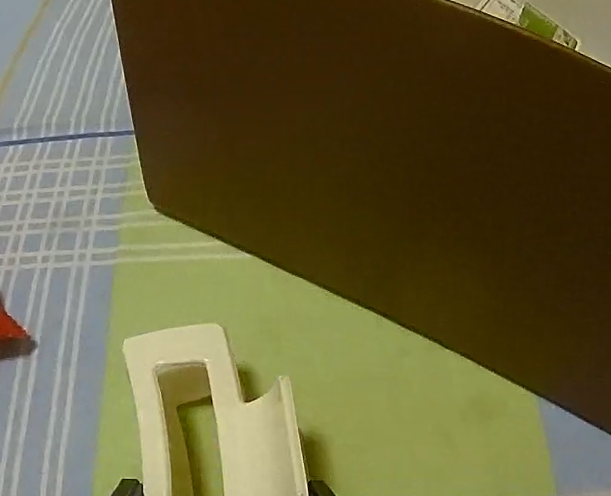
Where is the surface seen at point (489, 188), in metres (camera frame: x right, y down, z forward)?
(0.047, -0.016, 0.154)

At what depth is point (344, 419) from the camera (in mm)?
192

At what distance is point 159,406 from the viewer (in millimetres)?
143

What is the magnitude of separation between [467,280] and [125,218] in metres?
0.134

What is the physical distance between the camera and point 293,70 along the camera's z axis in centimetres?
15.9

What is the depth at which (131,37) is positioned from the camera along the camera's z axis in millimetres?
178

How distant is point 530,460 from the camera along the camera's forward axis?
0.611 feet

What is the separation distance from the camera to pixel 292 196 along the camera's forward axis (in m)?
0.195

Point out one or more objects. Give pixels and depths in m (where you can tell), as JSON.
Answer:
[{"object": "small carton", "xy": [528, 14], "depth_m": 0.294}, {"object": "white plastic clip", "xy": [217, 478]}]

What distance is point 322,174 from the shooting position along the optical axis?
182mm

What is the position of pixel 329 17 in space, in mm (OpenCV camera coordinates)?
(7, -55, 142)

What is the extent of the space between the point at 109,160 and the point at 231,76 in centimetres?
11.0

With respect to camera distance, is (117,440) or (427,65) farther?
(117,440)

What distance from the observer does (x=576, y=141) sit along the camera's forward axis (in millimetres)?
131

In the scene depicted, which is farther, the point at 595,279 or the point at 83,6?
the point at 83,6

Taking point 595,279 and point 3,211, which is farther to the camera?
point 3,211

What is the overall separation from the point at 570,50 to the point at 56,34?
0.973ft

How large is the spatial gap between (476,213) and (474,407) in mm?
71
